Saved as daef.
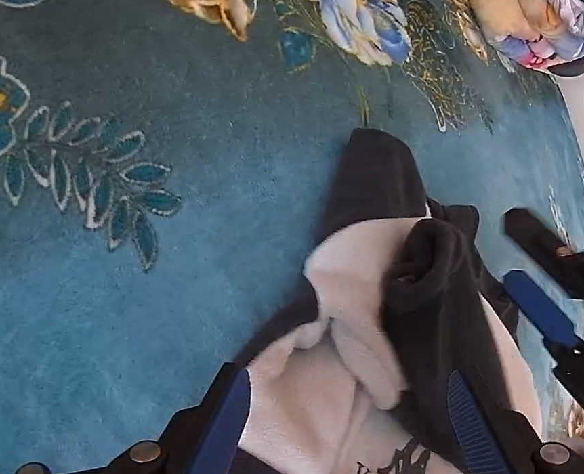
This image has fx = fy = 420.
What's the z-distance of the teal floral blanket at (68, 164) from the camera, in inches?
7.2 inches.
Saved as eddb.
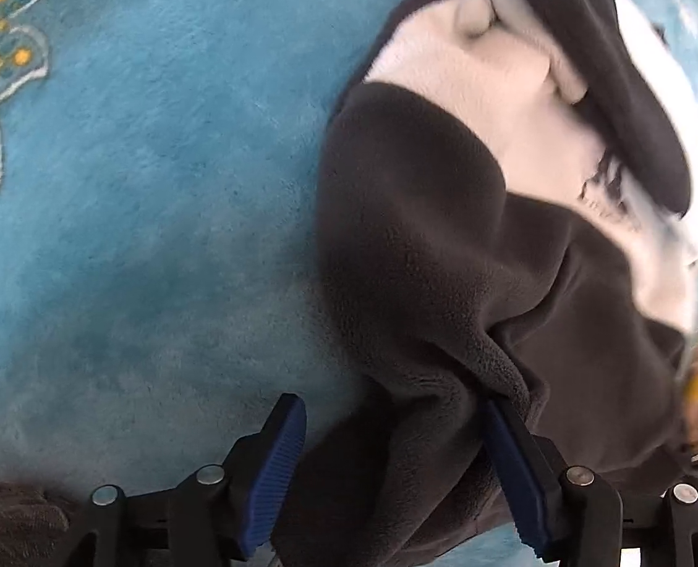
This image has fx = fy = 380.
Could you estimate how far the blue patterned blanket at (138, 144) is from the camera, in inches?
3.9 inches.
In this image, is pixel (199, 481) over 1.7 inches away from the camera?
Yes.
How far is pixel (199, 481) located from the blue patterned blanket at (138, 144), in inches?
3.7 inches.
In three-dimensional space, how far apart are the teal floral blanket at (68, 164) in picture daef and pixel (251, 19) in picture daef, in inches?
7.5 inches.
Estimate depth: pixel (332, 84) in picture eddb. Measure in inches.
4.9 inches.
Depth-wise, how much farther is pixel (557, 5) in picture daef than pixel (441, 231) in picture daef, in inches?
11.8 inches.
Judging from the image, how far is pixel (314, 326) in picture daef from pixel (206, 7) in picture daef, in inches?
9.2 inches.
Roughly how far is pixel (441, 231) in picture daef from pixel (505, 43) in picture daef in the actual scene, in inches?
28.1 inches.
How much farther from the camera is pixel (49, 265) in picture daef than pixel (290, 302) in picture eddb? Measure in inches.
1.7 inches.
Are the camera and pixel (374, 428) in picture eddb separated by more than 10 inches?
No.
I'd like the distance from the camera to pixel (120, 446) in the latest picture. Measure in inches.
4.0 inches.
